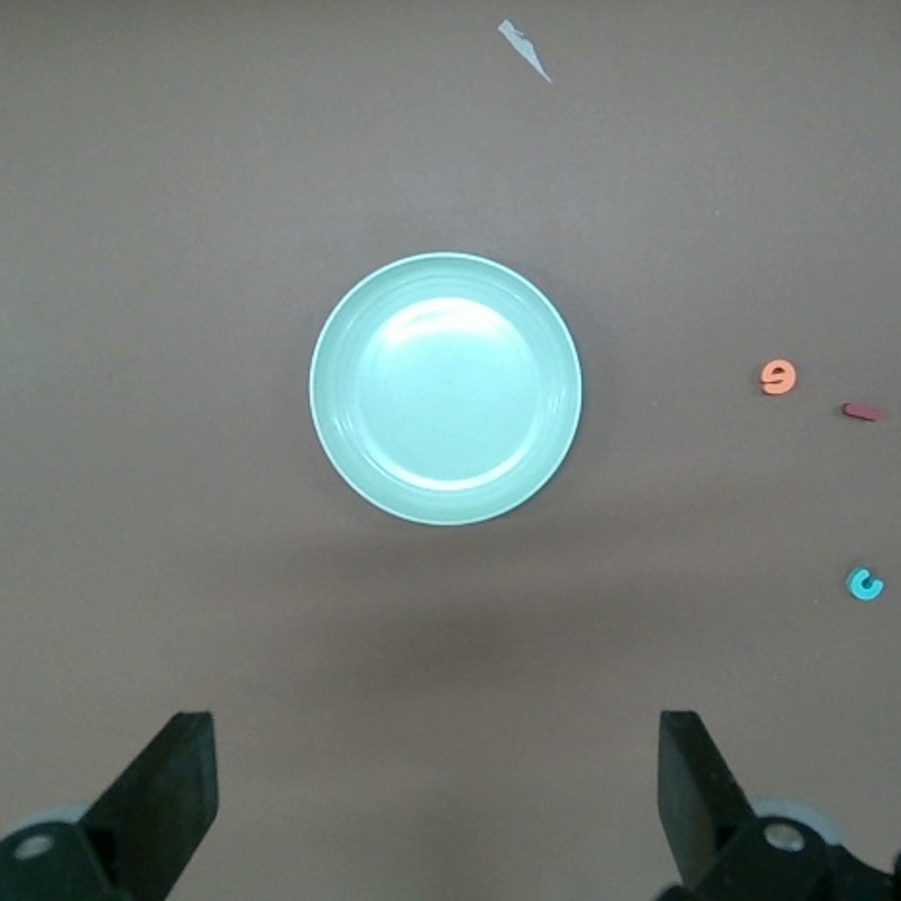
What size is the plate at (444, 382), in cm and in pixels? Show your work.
True size ≈ 19.7 cm
Edges: (445, 252), (445, 524)
Apparent size = 524 - 252 = 272 px
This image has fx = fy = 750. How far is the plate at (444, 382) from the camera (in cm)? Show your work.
Depth = focal length · true size / apparent size = 750 · 19.7 / 272 = 54.3 cm
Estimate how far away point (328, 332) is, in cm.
54.1
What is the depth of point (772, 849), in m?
0.101
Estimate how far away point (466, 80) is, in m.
0.545
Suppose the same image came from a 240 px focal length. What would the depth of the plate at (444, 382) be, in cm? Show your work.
Depth = focal length · true size / apparent size = 240 · 19.7 / 272 = 17.4 cm
